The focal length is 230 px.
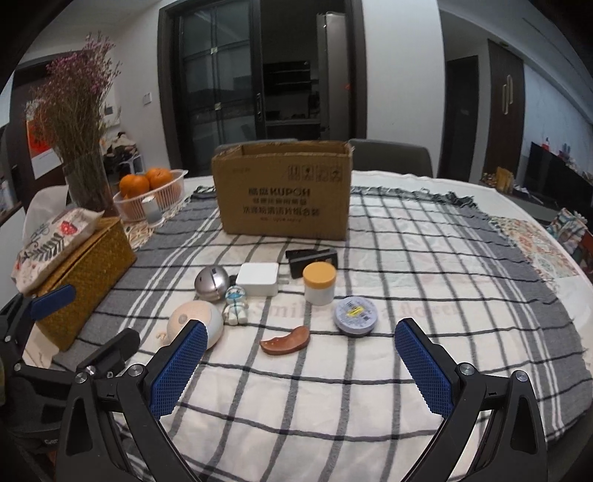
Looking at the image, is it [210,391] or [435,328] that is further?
[435,328]

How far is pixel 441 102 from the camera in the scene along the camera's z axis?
112.1 cm

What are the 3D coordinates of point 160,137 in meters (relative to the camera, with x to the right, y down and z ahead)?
(-1.157, -0.977, 1.447)

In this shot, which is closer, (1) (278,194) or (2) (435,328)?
(2) (435,328)

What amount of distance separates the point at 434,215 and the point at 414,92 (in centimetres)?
130.6

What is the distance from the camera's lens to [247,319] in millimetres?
258

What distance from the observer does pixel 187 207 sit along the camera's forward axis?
22.28 inches

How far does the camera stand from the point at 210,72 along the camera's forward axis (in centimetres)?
123.0

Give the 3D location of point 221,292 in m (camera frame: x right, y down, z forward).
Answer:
(-0.100, 0.047, 0.278)

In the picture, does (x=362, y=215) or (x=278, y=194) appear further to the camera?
(x=362, y=215)

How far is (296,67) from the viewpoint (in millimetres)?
2607

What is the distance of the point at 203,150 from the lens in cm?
163.3

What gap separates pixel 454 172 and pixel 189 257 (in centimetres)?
361.3

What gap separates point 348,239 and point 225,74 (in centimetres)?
169.9

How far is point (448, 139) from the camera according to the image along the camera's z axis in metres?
2.695

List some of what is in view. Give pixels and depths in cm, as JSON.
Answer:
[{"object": "basket", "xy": [163, 197], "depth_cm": 53.6}, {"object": "cardboard box", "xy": [284, 193], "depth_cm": 35.4}, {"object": "white-and-yellow jar", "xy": [320, 284], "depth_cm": 25.9}, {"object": "tabletop", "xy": [426, 282], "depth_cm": 30.0}]

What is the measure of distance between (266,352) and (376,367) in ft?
0.381

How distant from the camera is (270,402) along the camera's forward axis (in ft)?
0.595
